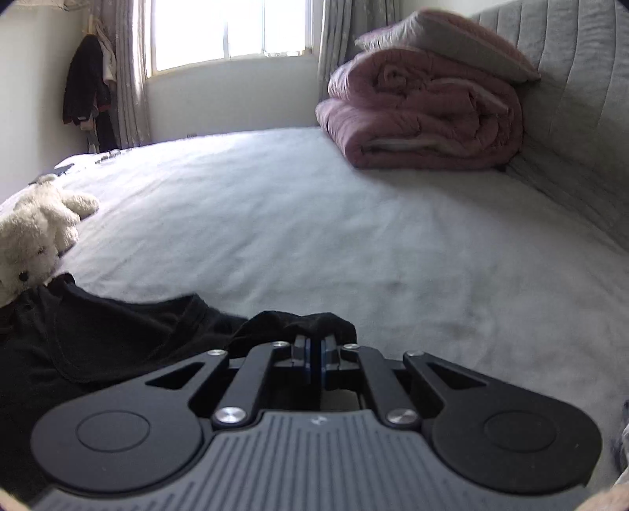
pixel x=246, y=93 rearward offset from pixel x=162, y=295	165.5cm
point-to-point distance the quilt seen at x=425, y=114–the sheet seen at x=354, y=219	40.6cm
depth of pixel x=314, y=180	55.7cm
real distance pixel x=227, y=171 to pixel x=162, y=295	44.0cm
depth reading for the sheet seen at x=354, y=219	40.3cm
the quilt seen at x=425, y=114 depth estimate	59.9cm
viewer distance to pixel x=225, y=197	49.8cm
estimated depth of pixel x=227, y=171	63.6cm
